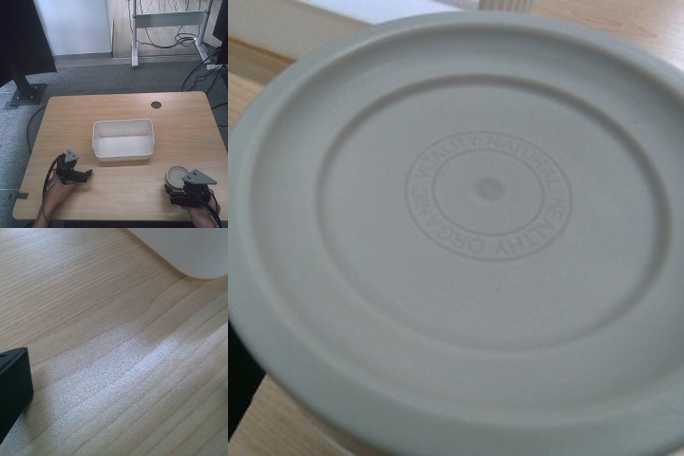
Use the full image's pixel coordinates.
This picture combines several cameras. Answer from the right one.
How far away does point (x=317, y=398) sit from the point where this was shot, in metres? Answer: Its depth is about 0.05 m.
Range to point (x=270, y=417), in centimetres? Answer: Maybe 14 cm.
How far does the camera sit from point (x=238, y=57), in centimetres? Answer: Approximately 26 cm.
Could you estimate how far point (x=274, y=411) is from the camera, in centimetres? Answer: I'd estimate 14 cm.
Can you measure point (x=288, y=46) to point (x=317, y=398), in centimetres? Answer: Just about 24 cm.
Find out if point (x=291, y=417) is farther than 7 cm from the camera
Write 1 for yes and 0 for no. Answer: 1
